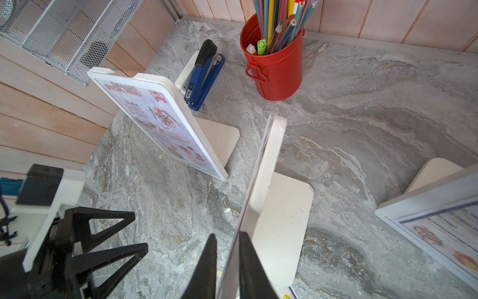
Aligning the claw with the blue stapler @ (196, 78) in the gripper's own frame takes 3.2 inches left and 1.9 inches up.
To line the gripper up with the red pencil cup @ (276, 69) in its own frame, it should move 2.9 inches right and 2.9 inches up.
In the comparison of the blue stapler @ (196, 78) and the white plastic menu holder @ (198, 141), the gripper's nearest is the white plastic menu holder.
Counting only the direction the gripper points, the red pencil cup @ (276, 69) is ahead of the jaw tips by 9.0 inches.
